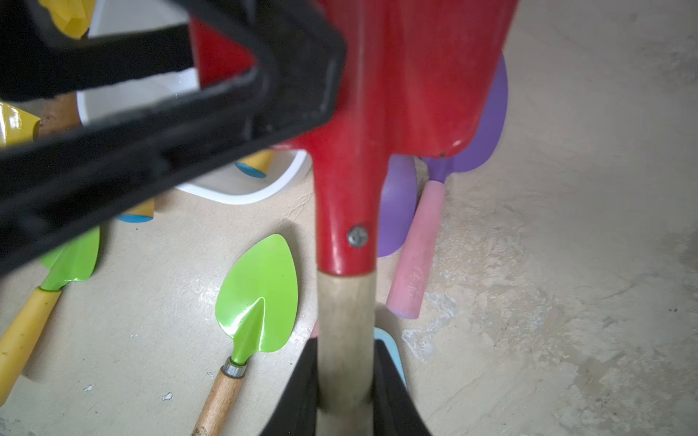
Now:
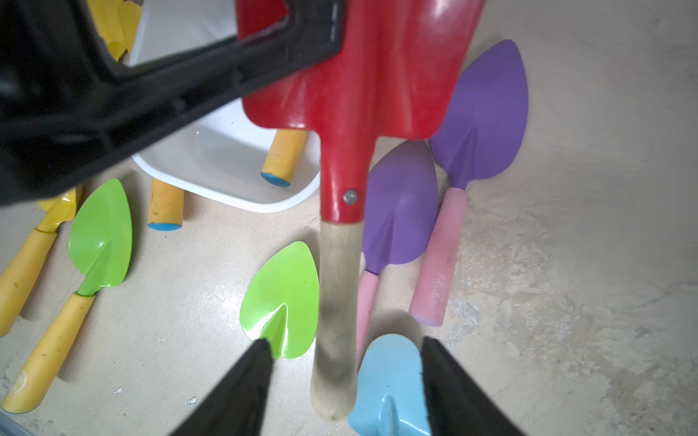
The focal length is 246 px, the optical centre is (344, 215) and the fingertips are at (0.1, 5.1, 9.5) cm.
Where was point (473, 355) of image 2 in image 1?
[450, 346]
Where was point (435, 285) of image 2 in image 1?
[412, 279]
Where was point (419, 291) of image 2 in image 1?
[396, 285]
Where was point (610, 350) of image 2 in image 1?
[579, 340]
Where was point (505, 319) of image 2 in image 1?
[481, 311]
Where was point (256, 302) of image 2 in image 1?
[233, 296]
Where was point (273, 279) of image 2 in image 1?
[250, 273]
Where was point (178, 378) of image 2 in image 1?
[152, 374]
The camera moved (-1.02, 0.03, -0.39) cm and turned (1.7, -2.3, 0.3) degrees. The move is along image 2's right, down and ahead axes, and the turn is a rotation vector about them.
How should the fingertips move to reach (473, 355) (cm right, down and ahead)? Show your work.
Same point in image 1: (450, 346)
Lens distortion: small
Without the rotation = (450, 346) rotated by (-1.7, 2.3, -0.3) degrees = (465, 357)
Parallax in x = 465 - 473 = -8 px, too small to triangulate
Depth ~ 21.3 cm
Right of the camera ~ 11.2 cm
Down from the camera ~ 11.3 cm
From the fingertips = (right, down, depth) - fingertips = (11.2, 11.3, 21.3) - (0.1, 5.1, 9.5) = (11.1, 6.2, 11.8) cm
Between the fingers? no
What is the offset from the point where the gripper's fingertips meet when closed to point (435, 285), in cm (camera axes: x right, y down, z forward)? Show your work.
Same point in image 1: (412, 279)
Lens distortion: small, but non-square pixels can throw off triangulation
Depth ~ 18.5 cm
Right of the camera ~ 6.9 cm
Down from the camera ~ 4.9 cm
From the fingertips = (right, down, depth) - fingertips = (6.9, 4.9, 18.5) - (0.1, 5.1, 9.5) = (6.8, -0.2, 9.0) cm
Between the fingers? no
